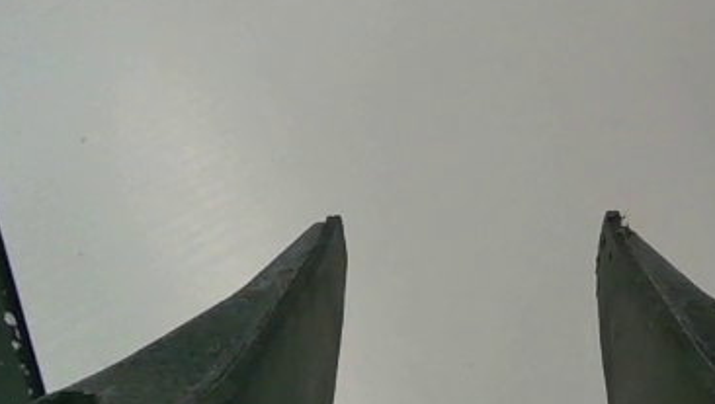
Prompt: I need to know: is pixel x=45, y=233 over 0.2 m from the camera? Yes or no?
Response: Yes.

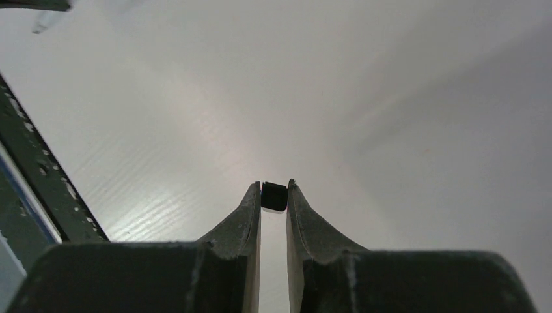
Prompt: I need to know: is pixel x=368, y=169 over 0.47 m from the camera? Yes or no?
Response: No.

